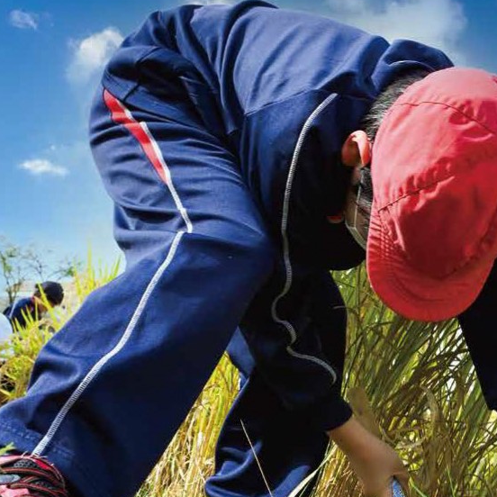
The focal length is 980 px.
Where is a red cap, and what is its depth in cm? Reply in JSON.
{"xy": [450, 189], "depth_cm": 85.2}
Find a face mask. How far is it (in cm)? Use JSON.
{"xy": [360, 209], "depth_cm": 97.8}
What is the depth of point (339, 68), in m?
0.99
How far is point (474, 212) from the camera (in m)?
0.87
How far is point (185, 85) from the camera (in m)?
1.06
